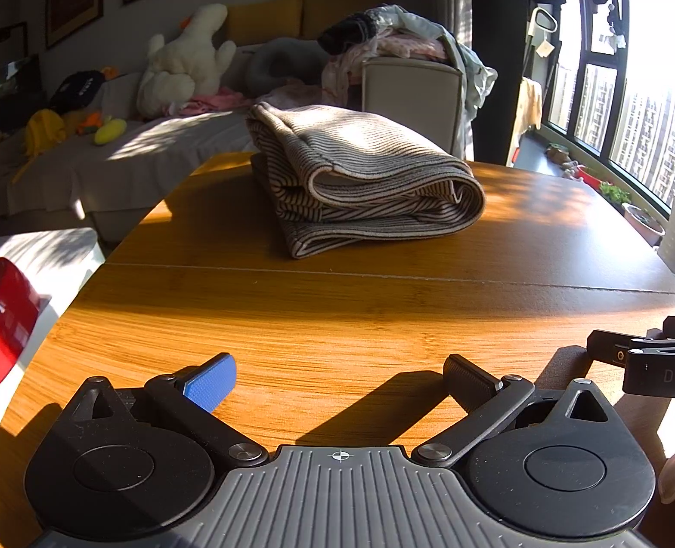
(1) Range to the spot at (527, 404) in mm?
Solution: 76
(2) Straight-line distance, the spot at (213, 370) to the spot at (448, 169) in mm?
Solution: 210
(3) Depth estimate for the spot at (448, 169), please. [mm]
Solution: 227
(4) Is the spot at (448, 324) at a shallower depth than the spot at (303, 220)? Yes or no?
Solution: yes
(5) Compare the depth of the spot at (213, 370) and the spot at (598, 380); which is closer to the camera?
Solution: spot at (213, 370)
(6) Distance from camera to the spot at (287, 186): does it exceed 290 mm? Yes or no?
Solution: no
